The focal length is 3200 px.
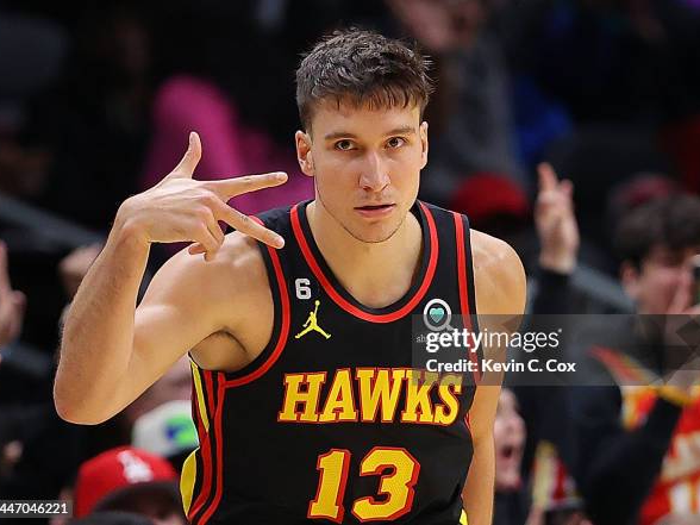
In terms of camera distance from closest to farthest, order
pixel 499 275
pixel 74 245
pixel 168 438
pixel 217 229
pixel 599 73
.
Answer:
1. pixel 217 229
2. pixel 499 275
3. pixel 168 438
4. pixel 74 245
5. pixel 599 73

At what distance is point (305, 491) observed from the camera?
7.85 m

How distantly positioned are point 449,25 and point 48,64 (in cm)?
196

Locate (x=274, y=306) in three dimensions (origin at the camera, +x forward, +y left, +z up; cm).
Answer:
(778, 18, -11)

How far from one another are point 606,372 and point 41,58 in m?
4.80

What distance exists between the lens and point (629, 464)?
10.7 meters

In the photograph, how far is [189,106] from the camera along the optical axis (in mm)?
14655

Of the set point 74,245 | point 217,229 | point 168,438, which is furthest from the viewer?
point 74,245

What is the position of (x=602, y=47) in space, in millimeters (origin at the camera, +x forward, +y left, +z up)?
(16564, -1311, 1117)

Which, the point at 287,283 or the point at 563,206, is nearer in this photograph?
the point at 287,283

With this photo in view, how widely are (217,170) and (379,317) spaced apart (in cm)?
654

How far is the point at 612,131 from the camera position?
16.5 m

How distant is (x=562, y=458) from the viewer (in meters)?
11.2

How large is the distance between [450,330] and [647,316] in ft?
13.1

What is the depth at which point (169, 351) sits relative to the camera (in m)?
7.44

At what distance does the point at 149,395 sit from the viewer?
11413 millimetres

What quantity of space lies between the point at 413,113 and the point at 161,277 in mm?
728

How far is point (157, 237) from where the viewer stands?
6.91m

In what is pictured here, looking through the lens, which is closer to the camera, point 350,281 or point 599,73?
point 350,281

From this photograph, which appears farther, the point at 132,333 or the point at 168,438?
the point at 168,438

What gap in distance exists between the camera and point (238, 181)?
7.09 metres

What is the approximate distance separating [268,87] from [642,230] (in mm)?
3197

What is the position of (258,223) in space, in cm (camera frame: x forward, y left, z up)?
(727, 21, 9)
